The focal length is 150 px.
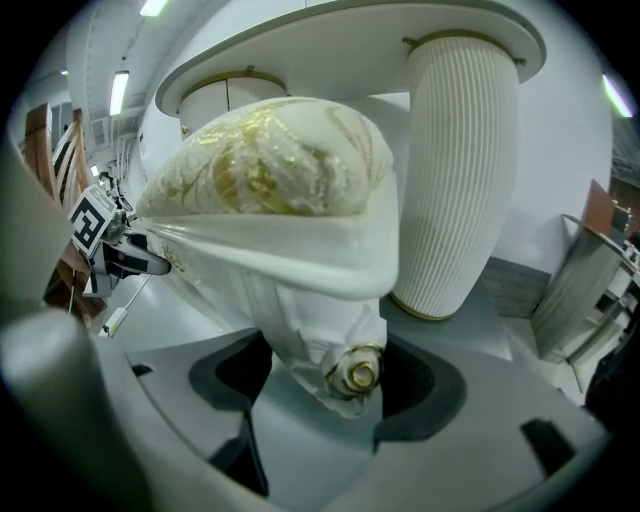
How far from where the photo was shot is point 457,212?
24.8 cm

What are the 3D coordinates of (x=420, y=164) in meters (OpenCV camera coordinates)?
(0.231, -0.210, 0.282)

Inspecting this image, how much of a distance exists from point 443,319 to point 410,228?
31.5cm

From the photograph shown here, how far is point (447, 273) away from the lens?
319 millimetres

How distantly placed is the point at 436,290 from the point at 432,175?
0.970 ft

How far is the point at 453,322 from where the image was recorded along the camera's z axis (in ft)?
1.217

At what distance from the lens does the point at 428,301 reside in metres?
0.374

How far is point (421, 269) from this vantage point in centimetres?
36.5

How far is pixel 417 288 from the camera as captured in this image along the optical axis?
0.388 meters

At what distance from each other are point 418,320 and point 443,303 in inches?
3.59

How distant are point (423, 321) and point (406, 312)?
0.060 meters

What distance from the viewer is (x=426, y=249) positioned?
33.7cm

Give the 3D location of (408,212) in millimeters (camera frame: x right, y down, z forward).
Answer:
(236, -114, 366)

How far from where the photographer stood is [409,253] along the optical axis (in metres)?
0.391

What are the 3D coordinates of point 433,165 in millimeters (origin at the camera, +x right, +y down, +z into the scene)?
(239, -190, 249)

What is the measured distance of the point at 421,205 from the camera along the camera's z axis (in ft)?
1.029
